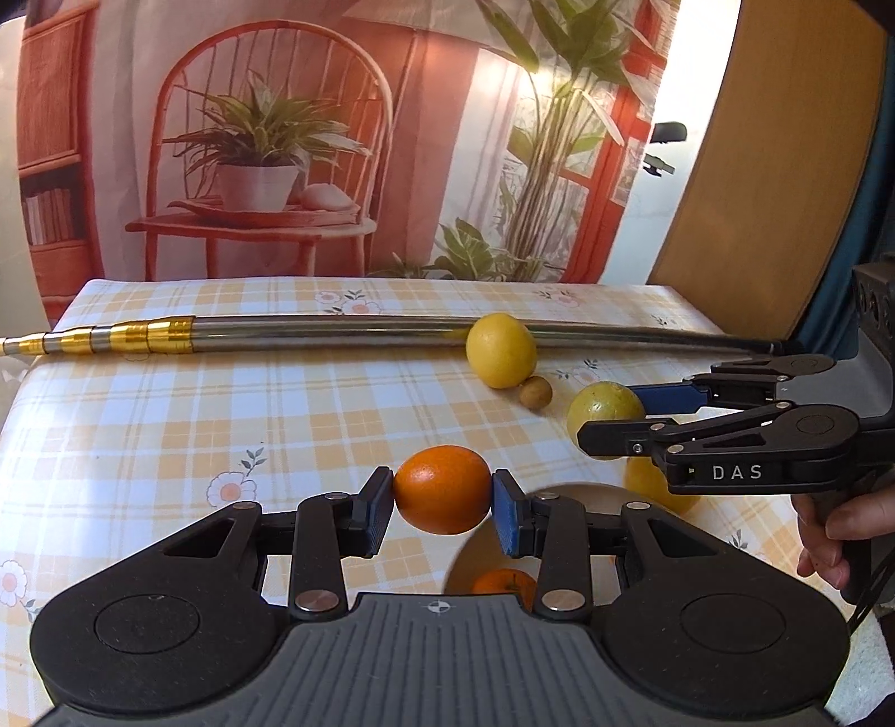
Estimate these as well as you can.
Which one is closer up, the yellow-green fruit near (604,400) or the small brown fruit near (536,392)?
A. the yellow-green fruit
B. the small brown fruit
=> A.
Give me the width of the yellow lemon near (502,352), please.
A. 2.1 inches
B. 1.5 inches
=> A.
The yellow-green fruit near (604,400) to the yellow lemon near (502,352), how far?
A. 2.9 inches
B. 6.7 inches
C. 4.4 inches
D. 10.1 inches
=> C.
